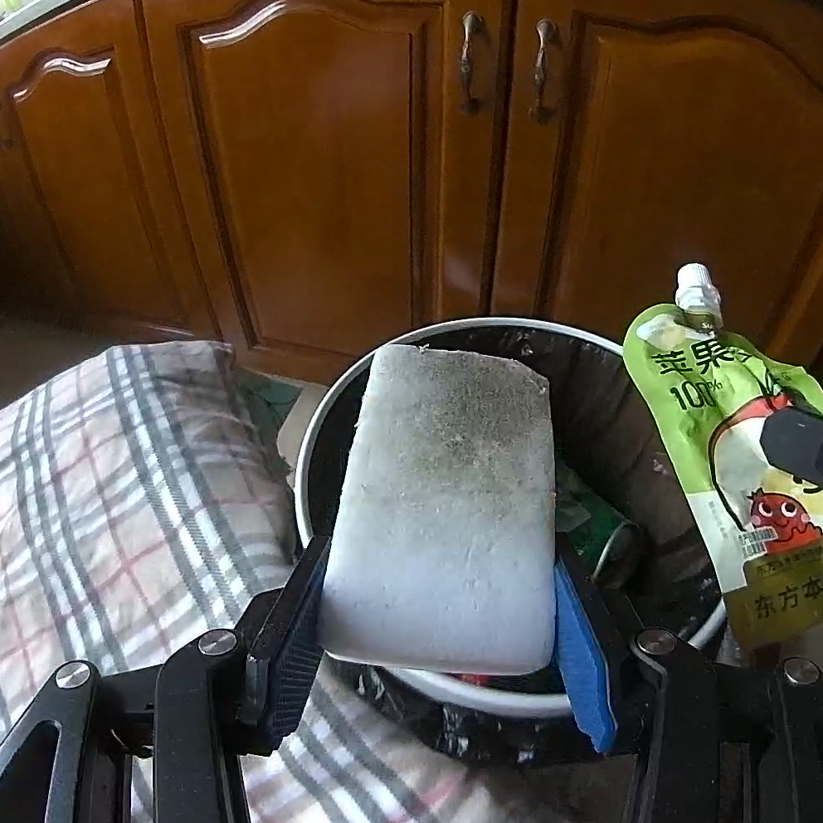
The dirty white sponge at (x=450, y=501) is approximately 4.7 cm in width.
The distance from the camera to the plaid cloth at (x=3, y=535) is 20.0 cm.
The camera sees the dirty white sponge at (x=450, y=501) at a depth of 11.0 cm.
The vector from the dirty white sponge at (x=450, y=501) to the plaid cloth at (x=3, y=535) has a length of 25.9 cm.
